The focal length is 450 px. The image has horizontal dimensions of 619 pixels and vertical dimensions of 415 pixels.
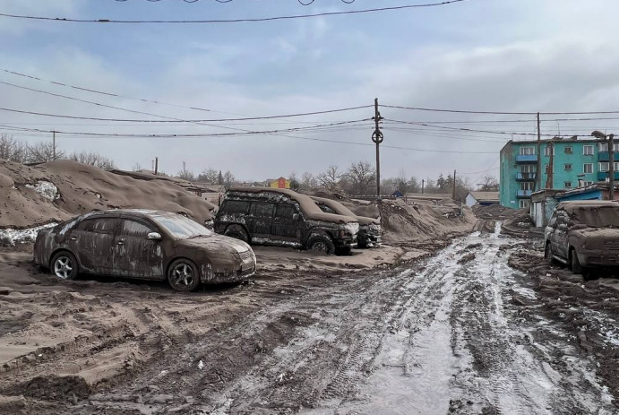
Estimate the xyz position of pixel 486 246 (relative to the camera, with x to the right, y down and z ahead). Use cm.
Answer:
(813, 181, 2057)

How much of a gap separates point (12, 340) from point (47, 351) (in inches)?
26.4

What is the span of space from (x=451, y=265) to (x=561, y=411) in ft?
33.6

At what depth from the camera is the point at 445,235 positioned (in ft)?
98.0

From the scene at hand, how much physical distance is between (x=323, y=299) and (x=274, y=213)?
6437mm

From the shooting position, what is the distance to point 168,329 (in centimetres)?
592

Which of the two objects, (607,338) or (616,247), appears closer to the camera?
(607,338)

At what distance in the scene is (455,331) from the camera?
6.03m

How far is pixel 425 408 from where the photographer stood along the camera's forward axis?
12.0ft

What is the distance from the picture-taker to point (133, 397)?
12.7 feet

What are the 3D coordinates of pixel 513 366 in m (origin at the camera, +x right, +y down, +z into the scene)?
(2.12, 1.65, 4.63)

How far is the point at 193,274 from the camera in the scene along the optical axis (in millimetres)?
8334

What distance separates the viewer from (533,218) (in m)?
38.4

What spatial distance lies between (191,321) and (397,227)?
21.4 meters

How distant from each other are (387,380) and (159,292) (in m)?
5.22

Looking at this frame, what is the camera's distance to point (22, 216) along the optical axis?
11.7m

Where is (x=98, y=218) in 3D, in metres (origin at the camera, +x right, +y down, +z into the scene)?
(-4.14, 0.22, 9.08)

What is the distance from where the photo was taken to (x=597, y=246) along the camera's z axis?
946 cm

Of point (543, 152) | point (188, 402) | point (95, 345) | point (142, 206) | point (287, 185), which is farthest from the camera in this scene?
point (543, 152)

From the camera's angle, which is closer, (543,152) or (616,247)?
(616,247)

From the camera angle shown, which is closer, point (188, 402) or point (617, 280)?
point (188, 402)

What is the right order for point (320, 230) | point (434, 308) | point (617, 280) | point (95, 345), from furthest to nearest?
point (320, 230) → point (617, 280) → point (434, 308) → point (95, 345)

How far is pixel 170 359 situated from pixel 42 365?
1.19 m
